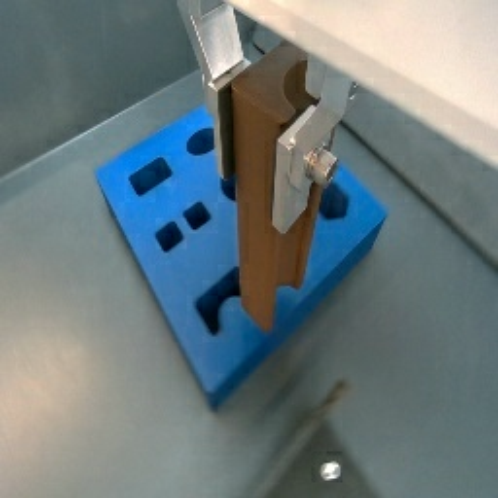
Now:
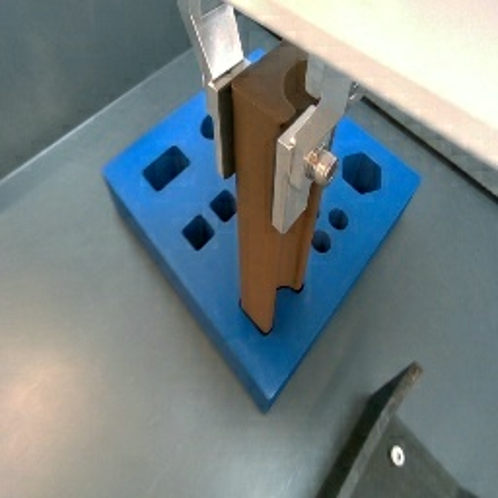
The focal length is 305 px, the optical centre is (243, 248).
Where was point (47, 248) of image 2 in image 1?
[44, 235]
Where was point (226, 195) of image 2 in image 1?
[199, 206]
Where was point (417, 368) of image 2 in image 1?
[344, 384]
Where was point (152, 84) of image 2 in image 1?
[156, 100]
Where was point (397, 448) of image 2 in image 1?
[335, 463]
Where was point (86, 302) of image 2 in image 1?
[71, 287]
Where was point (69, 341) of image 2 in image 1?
[51, 319]
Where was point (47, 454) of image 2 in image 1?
[19, 414]
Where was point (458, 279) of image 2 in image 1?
[419, 313]
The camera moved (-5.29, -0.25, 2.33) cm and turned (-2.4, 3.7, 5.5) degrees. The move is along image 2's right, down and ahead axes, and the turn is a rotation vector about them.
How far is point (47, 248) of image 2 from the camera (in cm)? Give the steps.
Match in image 1: (44, 235)
Lens distortion: small
With the camera's turn undone = (44, 235) rotated by (2.4, -3.7, -5.5) degrees = (13, 242)
Disparity in x = 13 - 47 = -34 px
Pixels from centre = 13 - 243 = -230 px
Depth = (focal length * move right - pixels from centre * move ahead) / disparity = (305 * (-5.29) - (-230) * 2.33) / (-34) = (-1613.45 - (-535.9)) / (-34) = -1077.55 / (-34) = 31.7 cm
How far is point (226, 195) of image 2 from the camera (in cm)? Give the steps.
Match in image 1: (199, 206)
Lens distortion: small, but non-square pixels can throw off triangulation
Depth ≈ 29.3 cm
